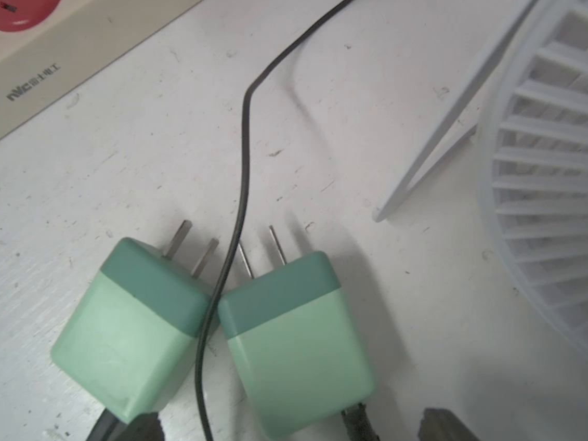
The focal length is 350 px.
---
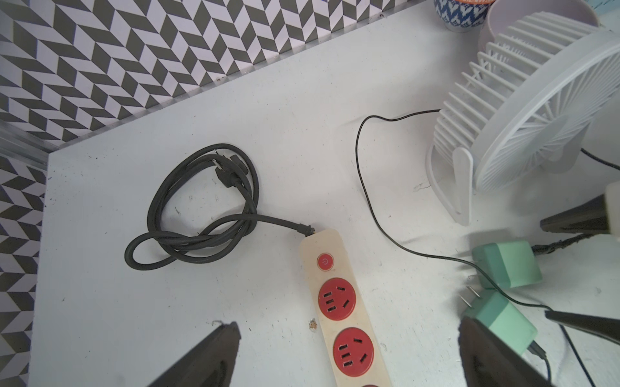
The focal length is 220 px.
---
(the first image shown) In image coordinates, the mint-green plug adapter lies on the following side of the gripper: left.
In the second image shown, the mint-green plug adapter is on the right.
